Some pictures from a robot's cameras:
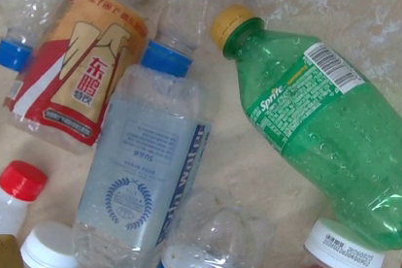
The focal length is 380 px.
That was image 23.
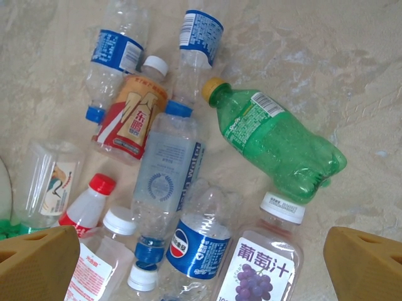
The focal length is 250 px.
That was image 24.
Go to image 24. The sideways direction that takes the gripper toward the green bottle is right.
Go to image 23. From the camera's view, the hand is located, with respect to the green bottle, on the left.
